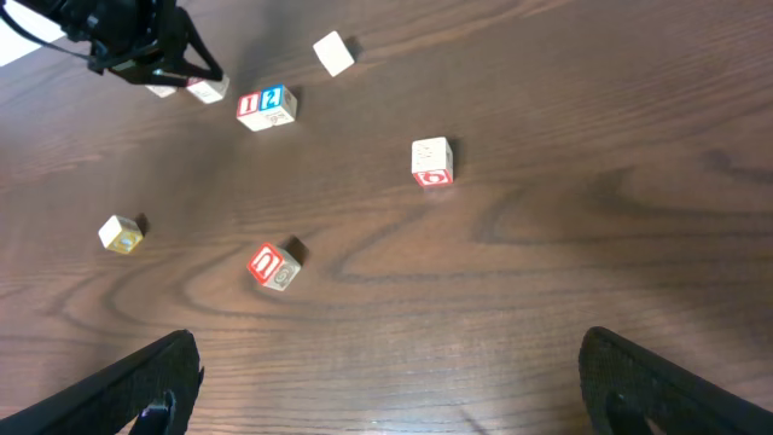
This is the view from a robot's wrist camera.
Does the plain pale cube at (333, 54) lie on the left-hand or right-hand side of the gripper?
A) right
B) left
B
Robot self-check: advance 28 centimetres in gripper direction; still short of the plain pale cube at (333, 54)?
A) Yes
B) No
A
